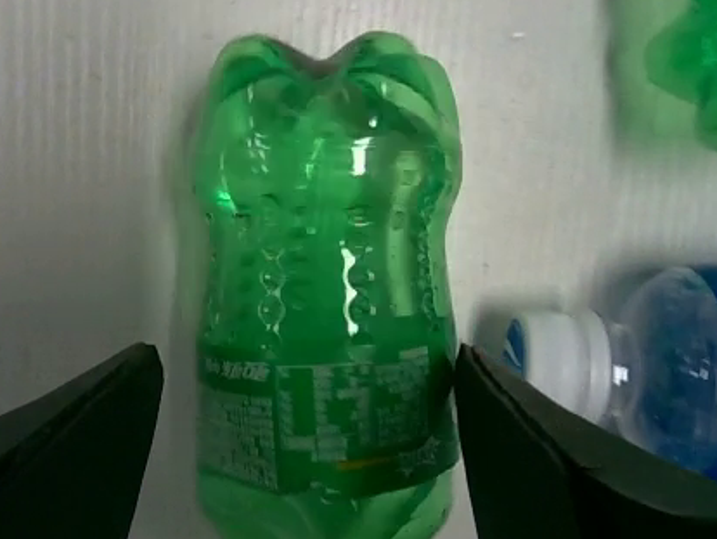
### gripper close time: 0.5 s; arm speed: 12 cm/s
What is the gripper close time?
The gripper close time is 0.5 s.

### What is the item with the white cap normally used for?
It is normally used for holding a drink.

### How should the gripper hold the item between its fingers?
Gently, without squeezing too hard.

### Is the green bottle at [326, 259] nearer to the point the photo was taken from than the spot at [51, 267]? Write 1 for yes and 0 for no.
1

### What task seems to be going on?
The gripper seems to be picking up or placing a green plastic bottle.

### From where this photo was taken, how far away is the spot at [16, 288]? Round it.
0.17 m

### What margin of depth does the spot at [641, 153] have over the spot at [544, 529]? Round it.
0.12 m

